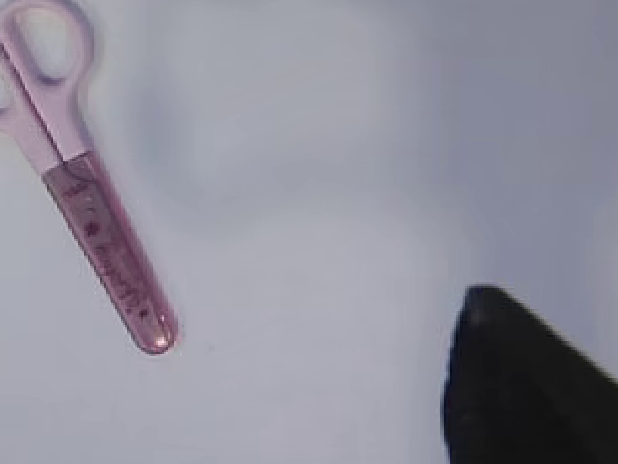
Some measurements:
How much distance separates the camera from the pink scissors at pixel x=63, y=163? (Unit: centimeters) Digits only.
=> 30.2
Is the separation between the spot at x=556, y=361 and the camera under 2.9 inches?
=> No.
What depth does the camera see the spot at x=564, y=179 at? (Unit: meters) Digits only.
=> 0.299
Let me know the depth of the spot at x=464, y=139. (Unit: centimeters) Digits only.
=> 29.8
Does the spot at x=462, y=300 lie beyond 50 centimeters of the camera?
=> No.
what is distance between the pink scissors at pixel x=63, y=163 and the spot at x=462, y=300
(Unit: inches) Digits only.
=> 5.2
